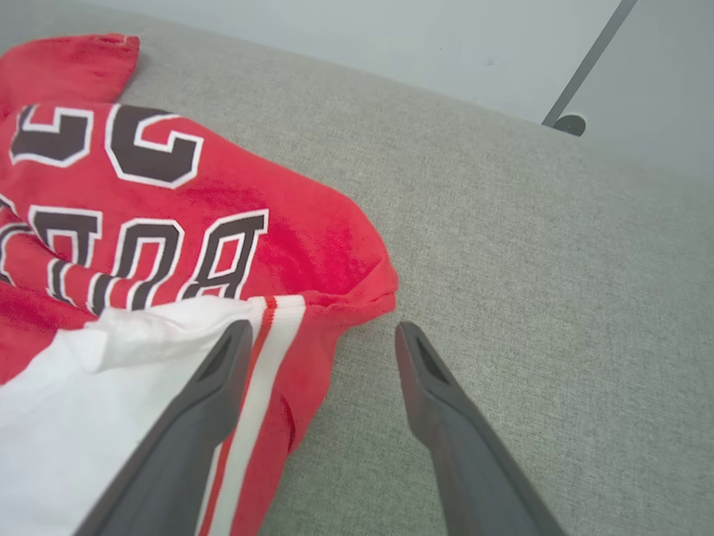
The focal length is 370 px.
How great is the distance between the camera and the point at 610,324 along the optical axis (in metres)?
0.211

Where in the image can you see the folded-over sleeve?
[65,386]

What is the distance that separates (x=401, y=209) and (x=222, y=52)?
222mm

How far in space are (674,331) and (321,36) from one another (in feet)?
1.681

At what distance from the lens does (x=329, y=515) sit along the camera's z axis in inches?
5.39

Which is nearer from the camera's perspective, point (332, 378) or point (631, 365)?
point (332, 378)

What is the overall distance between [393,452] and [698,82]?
0.650 meters

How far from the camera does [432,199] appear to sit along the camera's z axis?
23.9 centimetres

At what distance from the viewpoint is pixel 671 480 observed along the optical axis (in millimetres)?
170

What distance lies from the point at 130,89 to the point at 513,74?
455 millimetres

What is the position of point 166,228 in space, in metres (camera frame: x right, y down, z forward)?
(-0.083, -0.018, 0.154)

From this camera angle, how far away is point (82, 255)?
5.78 inches

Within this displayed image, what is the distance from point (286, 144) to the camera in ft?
0.804

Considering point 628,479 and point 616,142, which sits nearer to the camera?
point 628,479

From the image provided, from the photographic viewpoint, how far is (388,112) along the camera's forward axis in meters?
0.292

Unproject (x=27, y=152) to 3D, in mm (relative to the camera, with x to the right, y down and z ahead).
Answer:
(-141, -50, 144)

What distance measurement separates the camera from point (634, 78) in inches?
21.08

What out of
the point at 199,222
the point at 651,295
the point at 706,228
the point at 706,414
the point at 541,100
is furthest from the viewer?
the point at 541,100
